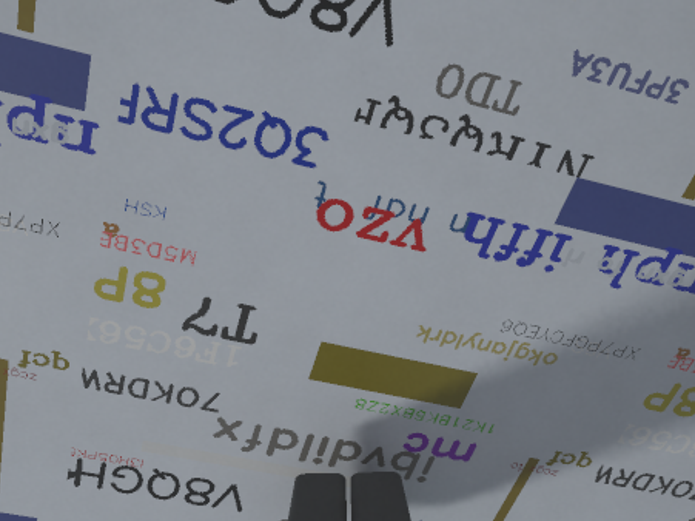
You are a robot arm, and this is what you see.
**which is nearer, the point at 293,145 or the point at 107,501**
point at 293,145

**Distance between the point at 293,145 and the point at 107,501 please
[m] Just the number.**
0.077

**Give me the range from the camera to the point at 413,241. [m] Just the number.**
0.111

